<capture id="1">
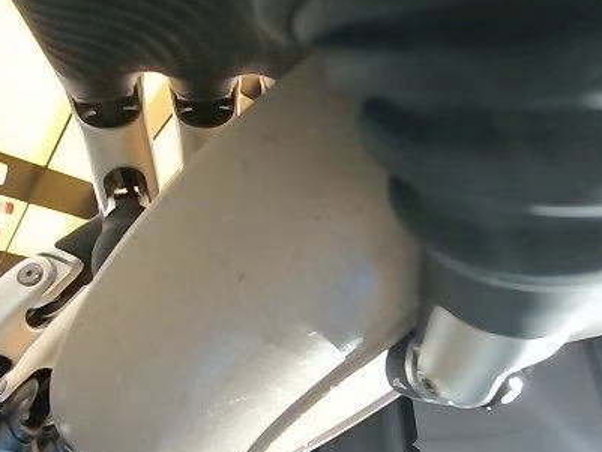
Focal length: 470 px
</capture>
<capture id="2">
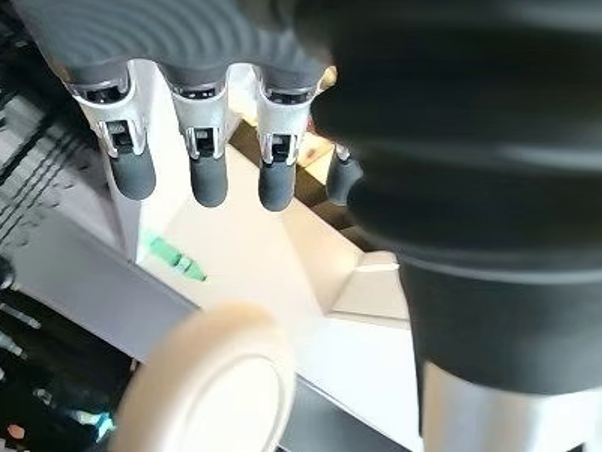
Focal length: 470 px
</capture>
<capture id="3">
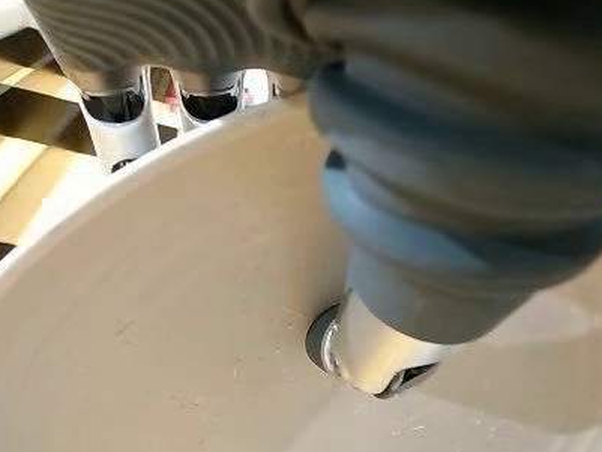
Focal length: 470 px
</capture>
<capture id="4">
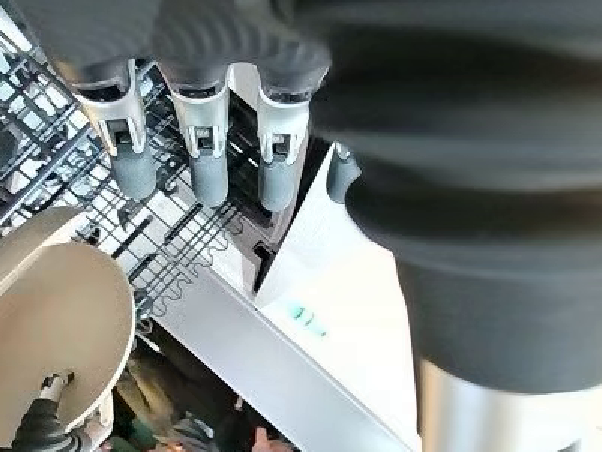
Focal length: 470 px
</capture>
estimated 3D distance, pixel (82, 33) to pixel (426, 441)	0.112 m
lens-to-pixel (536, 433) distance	0.095 m
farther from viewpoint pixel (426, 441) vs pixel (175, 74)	pixel (175, 74)
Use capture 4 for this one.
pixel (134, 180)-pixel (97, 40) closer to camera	pixel (97, 40)
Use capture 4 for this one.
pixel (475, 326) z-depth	0.083 m
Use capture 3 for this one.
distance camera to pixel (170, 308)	0.106 m
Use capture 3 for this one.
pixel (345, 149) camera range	0.071 m
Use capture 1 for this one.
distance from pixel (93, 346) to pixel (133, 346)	0.010 m
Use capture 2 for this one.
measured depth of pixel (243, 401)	0.358 m
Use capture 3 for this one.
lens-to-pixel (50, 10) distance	0.083 m
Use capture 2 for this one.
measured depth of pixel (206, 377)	0.314 m
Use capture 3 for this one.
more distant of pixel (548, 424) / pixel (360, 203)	pixel (548, 424)
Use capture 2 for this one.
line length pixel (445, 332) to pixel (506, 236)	0.032 m
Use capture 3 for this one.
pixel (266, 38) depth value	0.083 m
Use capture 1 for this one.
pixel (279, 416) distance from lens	0.115 m
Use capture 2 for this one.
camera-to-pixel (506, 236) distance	0.064 m
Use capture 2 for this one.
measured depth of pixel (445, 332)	0.090 m
